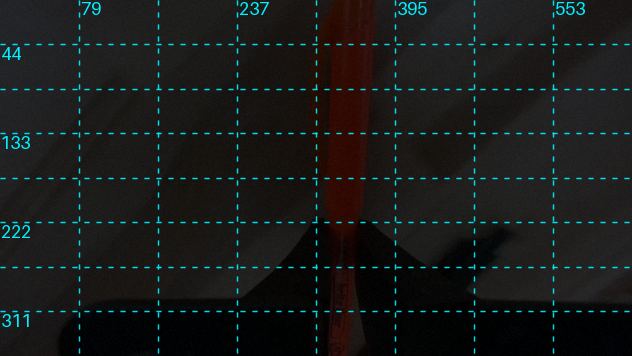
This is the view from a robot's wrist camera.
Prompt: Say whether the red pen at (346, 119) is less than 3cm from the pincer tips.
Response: no

